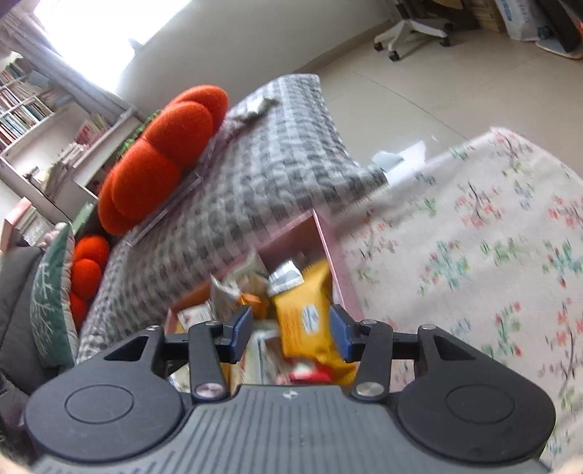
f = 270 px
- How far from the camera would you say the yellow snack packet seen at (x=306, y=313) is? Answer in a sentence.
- The yellow snack packet seen at (x=306, y=313) is at a depth of 21 centimeters.
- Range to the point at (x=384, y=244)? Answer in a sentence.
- The estimated depth of the point at (x=384, y=244) from the camera is 25 centimeters.
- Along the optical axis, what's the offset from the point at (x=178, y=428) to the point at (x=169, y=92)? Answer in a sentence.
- Compared with the point at (x=178, y=428), the point at (x=169, y=92) is farther from the lens by 164 centimeters.
